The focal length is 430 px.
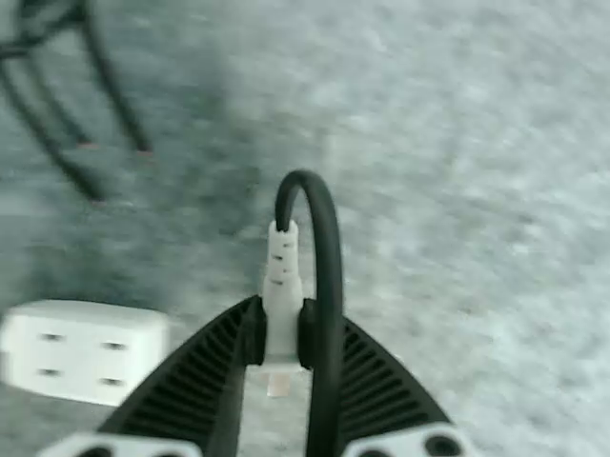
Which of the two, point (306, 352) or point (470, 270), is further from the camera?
point (470, 270)

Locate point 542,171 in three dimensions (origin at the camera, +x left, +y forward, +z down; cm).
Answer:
(-7.9, 15.1, -2.0)

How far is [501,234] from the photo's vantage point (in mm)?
151

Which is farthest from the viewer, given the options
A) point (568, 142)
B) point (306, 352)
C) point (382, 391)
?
point (568, 142)

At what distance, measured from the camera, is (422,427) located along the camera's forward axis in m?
0.078

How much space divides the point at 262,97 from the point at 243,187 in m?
0.032

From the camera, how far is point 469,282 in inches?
5.96

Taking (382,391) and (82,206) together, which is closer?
(382,391)

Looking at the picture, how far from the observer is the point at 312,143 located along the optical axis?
15.2 cm

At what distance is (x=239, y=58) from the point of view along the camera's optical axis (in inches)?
5.99

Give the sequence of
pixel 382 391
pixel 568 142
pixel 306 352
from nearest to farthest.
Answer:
1. pixel 382 391
2. pixel 306 352
3. pixel 568 142

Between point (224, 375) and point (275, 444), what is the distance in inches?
3.11

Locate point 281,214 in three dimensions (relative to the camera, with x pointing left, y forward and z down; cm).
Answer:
(1.0, 11.9, -0.4)

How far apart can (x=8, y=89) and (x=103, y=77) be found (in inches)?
1.43

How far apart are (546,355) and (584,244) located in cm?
4.1

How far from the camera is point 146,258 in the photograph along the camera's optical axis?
6.17 inches

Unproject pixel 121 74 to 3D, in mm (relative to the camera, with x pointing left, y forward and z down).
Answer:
(69, 154, -55)

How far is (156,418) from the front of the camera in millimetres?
81

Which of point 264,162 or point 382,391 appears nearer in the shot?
point 382,391

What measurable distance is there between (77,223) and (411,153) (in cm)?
12.3

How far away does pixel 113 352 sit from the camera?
0.457ft

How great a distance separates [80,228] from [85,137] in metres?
0.033

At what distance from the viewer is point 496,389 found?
154mm
